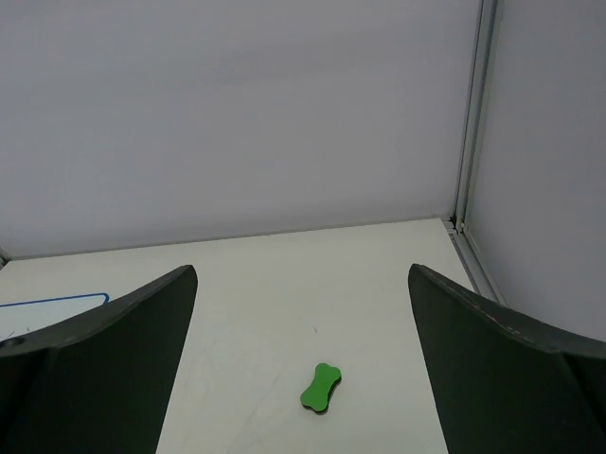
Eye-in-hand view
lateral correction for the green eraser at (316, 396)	Right.
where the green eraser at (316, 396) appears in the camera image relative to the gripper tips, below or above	Below.
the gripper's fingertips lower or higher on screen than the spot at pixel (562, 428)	Higher.
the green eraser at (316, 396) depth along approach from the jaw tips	2.9 inches.
